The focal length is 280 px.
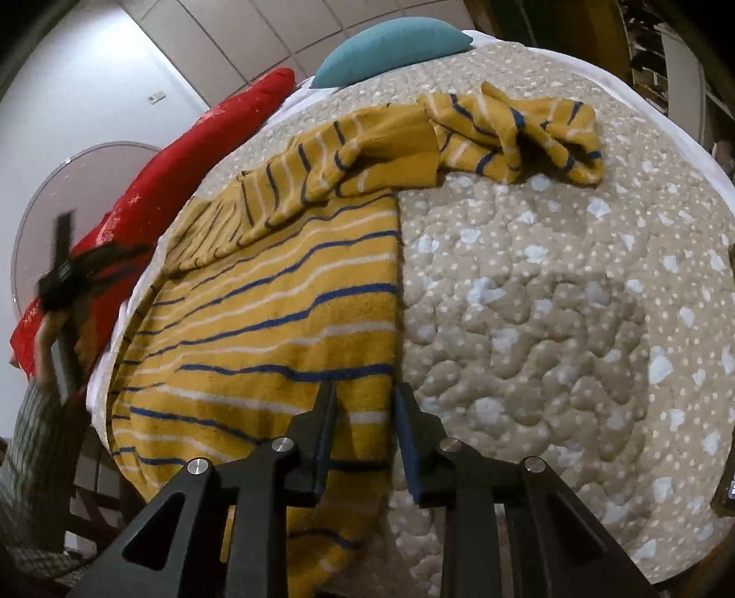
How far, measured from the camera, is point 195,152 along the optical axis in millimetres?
577

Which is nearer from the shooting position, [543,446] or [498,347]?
[543,446]

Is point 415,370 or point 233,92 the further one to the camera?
point 233,92

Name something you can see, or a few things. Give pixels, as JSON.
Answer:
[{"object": "teal pillow", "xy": [391, 46]}]

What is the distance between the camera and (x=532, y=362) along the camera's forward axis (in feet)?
0.344

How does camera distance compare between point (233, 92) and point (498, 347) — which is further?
point (233, 92)

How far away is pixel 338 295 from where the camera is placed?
15.5 cm

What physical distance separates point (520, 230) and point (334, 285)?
113 mm

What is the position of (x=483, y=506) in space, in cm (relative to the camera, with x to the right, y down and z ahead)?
(2.9, 4.5, 5.1)

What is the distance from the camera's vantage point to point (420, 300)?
0.482 ft

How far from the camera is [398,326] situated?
0.145 m

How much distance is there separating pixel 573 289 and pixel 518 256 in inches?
1.36

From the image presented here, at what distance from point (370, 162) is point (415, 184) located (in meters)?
0.048

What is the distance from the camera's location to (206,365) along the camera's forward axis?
0.576 feet

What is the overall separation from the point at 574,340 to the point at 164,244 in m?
0.662

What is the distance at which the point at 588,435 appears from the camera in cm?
7.9

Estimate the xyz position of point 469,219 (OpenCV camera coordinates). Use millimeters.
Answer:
(66, -60, 158)

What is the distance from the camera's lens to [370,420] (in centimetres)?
11.9
